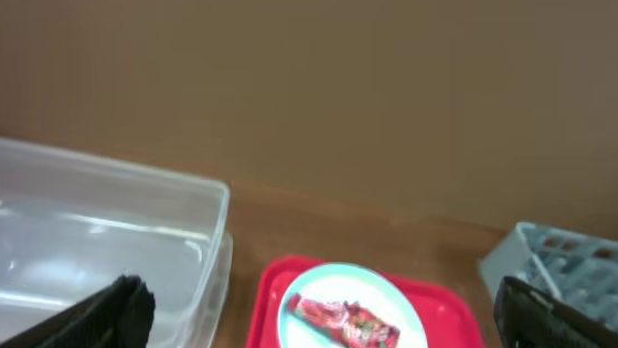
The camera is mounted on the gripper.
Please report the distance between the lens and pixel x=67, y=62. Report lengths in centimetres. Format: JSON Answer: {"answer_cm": 50.8}
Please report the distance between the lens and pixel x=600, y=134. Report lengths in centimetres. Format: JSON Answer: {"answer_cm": 55.5}
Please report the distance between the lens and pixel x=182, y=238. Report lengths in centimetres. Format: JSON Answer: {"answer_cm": 49.3}
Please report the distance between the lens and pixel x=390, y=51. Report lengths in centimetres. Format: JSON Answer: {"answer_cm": 48.6}
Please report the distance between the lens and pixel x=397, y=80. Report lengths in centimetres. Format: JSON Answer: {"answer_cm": 51.1}
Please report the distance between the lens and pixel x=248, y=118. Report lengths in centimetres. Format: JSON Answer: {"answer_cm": 55.7}
